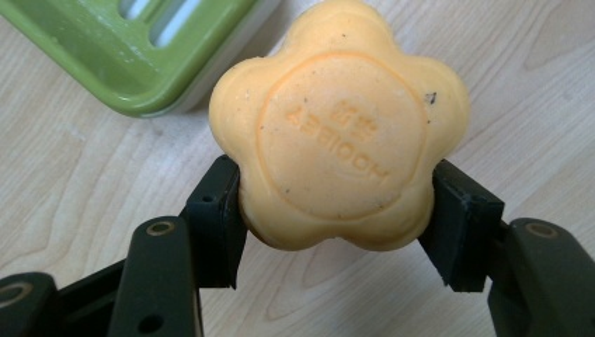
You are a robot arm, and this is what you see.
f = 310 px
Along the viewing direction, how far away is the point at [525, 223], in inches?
about 2.7 inches
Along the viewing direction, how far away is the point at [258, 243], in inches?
about 6.2 inches
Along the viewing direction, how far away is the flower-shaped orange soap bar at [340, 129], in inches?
about 2.4 inches
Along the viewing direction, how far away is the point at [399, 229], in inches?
about 2.8 inches
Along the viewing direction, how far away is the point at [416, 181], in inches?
about 2.6 inches
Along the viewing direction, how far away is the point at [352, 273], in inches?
about 6.2 inches
